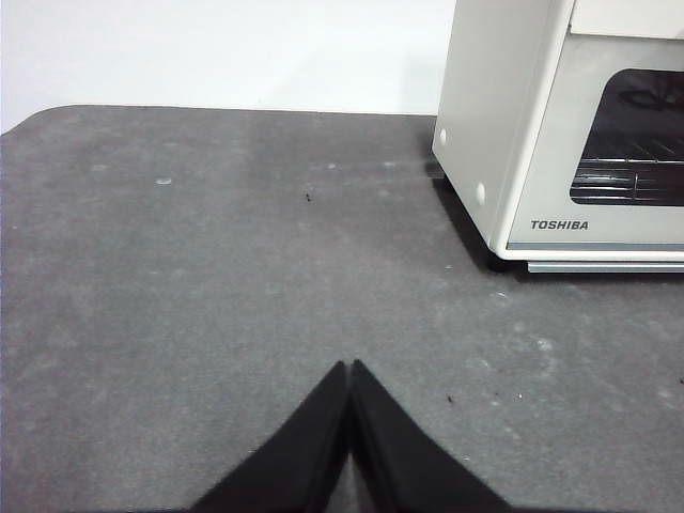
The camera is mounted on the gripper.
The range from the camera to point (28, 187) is 46 centimetres.
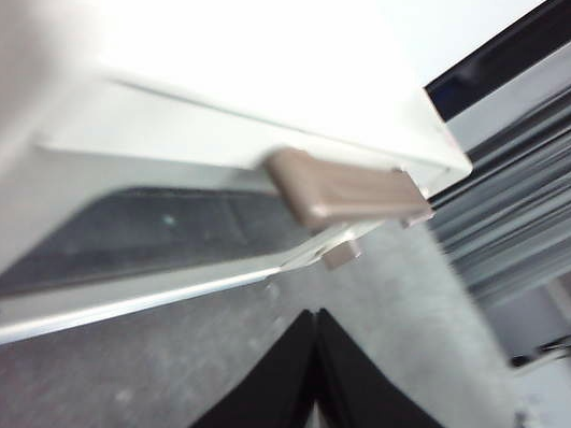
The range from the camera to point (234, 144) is 14 centimetres.
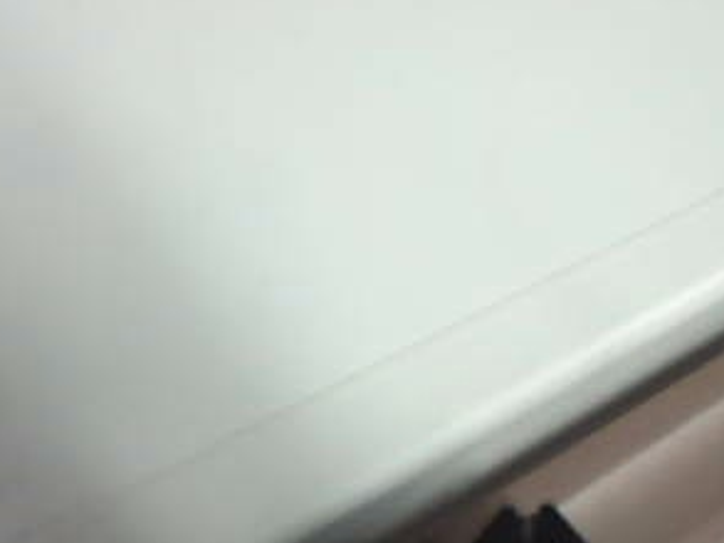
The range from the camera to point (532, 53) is 16 centimetres.
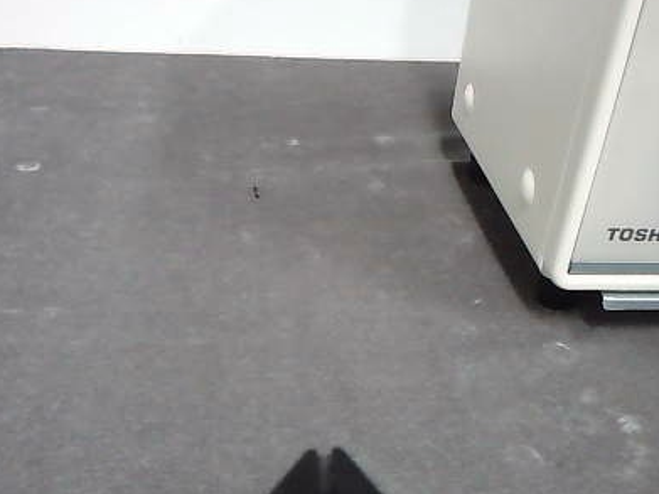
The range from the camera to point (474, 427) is 30 centimetres.
